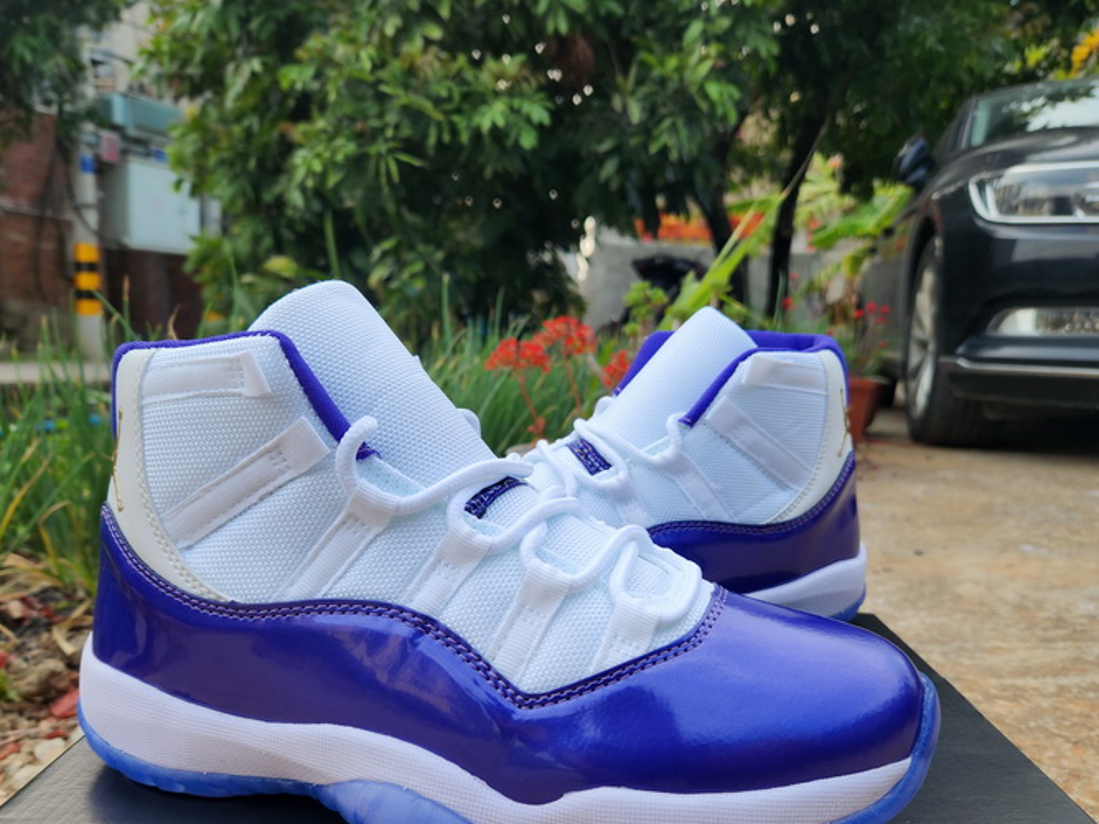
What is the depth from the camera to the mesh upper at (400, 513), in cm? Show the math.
Edges: (145, 344), (566, 686)
True size across the view ≈ 18.0 cm
Size in the image = √((566 − 145)² + (686 − 344)²) = 542 px
Focal length ≈ 850 px
Depth = focal length × true size / size in the image = 850 × 18.0 / 542 = 28.2 cm
